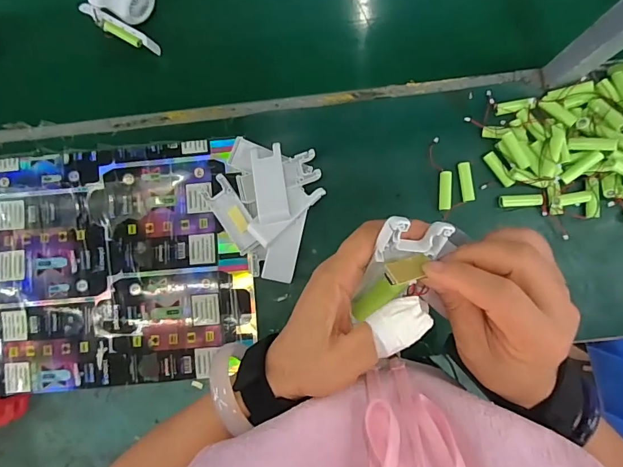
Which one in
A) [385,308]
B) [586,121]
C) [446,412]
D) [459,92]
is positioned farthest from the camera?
[459,92]

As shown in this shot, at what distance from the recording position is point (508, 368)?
239 millimetres

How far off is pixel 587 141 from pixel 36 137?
712 mm

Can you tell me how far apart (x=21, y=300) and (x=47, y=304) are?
0.116ft

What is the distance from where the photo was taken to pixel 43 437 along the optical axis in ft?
4.329

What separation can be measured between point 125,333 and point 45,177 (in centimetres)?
23.5

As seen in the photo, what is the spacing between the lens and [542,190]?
51.6cm

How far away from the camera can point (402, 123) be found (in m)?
0.541

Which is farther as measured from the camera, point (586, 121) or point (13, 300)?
point (13, 300)

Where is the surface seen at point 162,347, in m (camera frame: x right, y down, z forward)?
(-0.195, 0.150, 0.540)

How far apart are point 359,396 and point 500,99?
17.50 inches

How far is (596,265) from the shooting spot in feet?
1.690

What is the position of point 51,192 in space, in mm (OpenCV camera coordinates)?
(-352, -55, 561)

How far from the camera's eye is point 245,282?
53.8cm

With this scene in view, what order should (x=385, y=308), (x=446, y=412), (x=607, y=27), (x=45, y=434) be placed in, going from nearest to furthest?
(x=385, y=308)
(x=446, y=412)
(x=607, y=27)
(x=45, y=434)

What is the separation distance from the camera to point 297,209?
1.697ft

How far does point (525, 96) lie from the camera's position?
53.6 centimetres

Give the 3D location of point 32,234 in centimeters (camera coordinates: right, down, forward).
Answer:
(-38.0, 0.2, 56.5)

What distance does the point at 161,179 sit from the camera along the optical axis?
55.4cm

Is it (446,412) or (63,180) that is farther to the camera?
(63,180)

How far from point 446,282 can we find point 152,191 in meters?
0.442

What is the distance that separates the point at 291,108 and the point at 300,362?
39.0cm

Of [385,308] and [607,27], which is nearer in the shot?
[385,308]
